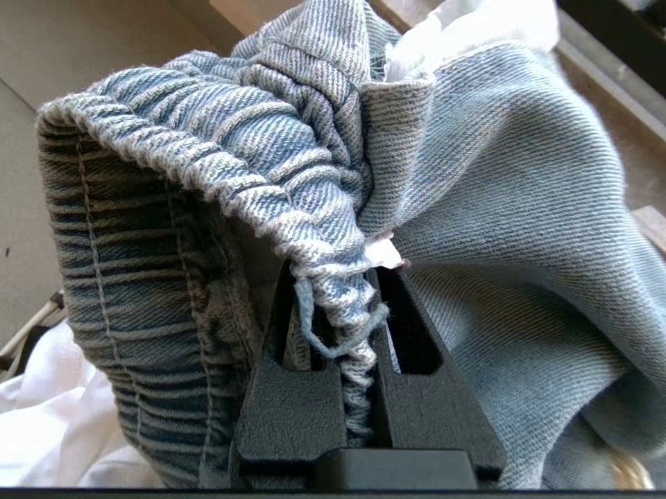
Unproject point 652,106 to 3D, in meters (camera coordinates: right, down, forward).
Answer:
(0.256, -0.115, 0.377)

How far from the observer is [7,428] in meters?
0.19

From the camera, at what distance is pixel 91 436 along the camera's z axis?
7.02 inches

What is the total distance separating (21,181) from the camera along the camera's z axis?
546 mm

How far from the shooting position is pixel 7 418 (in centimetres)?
18.8

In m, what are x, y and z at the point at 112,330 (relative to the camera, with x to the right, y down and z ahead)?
(-0.059, 0.022, 0.117)

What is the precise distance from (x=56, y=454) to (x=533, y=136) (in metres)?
0.21

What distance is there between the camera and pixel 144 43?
2.015 feet

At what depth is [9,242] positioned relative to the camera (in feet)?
1.73

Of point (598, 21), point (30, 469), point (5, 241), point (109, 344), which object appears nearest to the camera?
point (109, 344)

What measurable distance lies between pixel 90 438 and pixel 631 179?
1.388 ft

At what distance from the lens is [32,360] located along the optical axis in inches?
7.91

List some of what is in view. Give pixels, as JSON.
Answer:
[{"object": "shorts", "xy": [478, 208]}]

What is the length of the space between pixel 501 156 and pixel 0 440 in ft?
0.74

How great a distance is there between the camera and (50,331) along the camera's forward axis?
209 mm

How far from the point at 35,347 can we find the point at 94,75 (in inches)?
20.28

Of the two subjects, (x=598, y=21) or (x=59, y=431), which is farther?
(x=598, y=21)

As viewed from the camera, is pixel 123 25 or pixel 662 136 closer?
pixel 662 136
